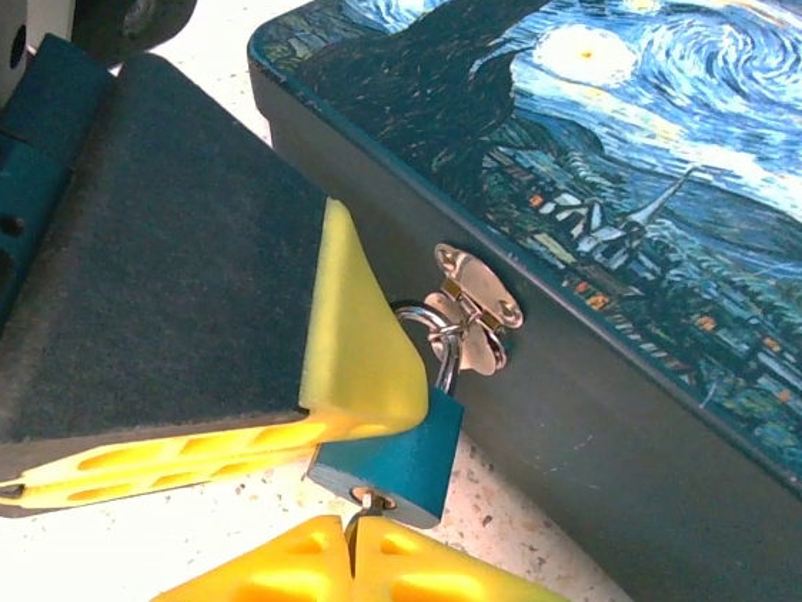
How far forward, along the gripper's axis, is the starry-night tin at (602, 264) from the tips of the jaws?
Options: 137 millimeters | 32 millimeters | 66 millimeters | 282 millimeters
32 millimeters

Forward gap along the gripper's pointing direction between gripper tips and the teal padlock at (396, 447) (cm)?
1.1 centimeters

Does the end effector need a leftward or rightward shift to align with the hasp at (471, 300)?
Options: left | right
right

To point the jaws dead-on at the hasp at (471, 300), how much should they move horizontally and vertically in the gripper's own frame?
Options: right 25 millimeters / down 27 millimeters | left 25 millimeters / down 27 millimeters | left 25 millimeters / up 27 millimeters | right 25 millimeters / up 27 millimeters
right 25 millimeters / up 27 millimeters

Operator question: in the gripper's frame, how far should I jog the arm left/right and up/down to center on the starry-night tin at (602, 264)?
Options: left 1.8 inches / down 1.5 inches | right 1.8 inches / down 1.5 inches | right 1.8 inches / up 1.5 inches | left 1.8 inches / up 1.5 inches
right 1.8 inches / up 1.5 inches

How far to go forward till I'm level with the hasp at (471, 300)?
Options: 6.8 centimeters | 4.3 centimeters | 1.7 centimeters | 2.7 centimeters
4.3 centimeters

